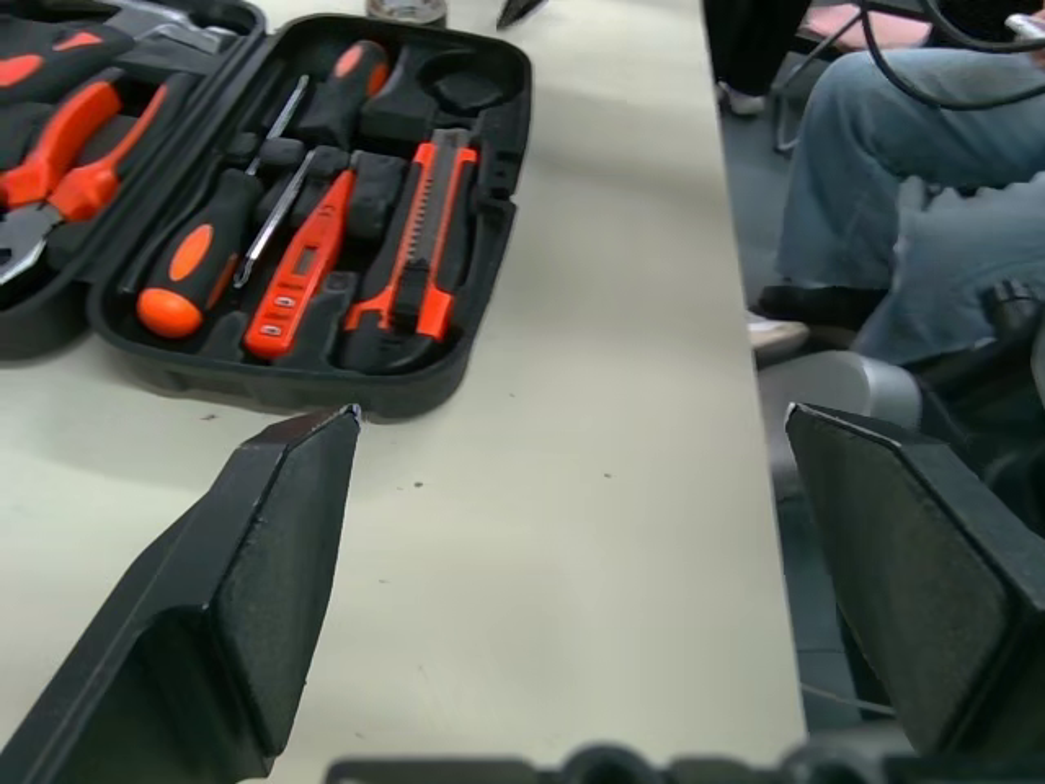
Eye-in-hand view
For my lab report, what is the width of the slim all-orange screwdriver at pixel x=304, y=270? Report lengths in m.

0.019 m

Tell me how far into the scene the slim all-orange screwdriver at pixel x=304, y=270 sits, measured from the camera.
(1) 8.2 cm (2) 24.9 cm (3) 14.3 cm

2

